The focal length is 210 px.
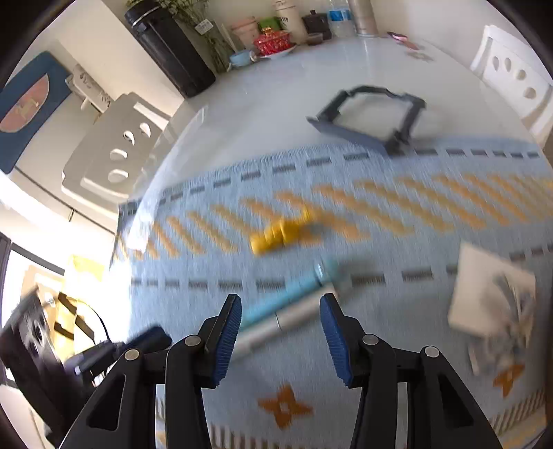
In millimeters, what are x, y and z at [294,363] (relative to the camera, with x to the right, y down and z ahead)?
(12, 90, 144)

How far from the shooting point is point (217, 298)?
18.9 centimetres

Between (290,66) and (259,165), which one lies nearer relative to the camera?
(259,165)

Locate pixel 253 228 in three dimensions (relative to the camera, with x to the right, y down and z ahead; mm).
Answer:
(-25, -16, 205)

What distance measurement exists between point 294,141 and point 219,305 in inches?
7.88

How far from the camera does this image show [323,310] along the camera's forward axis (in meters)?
0.110

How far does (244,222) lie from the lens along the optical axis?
8.32 inches

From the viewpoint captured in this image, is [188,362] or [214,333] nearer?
[188,362]

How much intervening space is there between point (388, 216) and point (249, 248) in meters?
0.128

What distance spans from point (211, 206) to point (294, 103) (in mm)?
205

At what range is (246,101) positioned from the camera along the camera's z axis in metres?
0.332

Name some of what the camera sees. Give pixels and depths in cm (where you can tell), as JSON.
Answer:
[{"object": "silver-white pen", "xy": [294, 317], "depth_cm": 15.8}, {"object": "yellow toy", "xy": [280, 233], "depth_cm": 17.3}, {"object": "white card", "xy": [490, 294]}, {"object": "teal pen", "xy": [286, 296], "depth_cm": 15.7}, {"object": "dark open frame tray", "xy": [369, 117], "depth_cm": 21.4}]

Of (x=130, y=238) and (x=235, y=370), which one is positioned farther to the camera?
(x=130, y=238)

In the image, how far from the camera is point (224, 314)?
3.84 inches

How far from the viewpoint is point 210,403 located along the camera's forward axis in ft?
0.489

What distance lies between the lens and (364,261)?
0.511 ft

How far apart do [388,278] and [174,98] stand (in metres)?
0.734

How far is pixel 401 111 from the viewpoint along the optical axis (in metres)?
0.202
